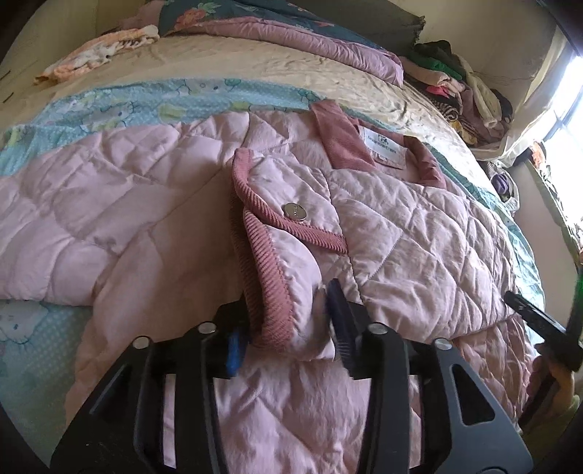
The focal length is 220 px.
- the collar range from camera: 24.1 centimetres
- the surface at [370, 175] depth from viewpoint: 19.3 centimetres
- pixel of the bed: [255, 69]
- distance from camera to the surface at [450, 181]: 31.2 centimetres
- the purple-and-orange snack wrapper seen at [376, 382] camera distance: can't see any purple-and-orange snack wrapper
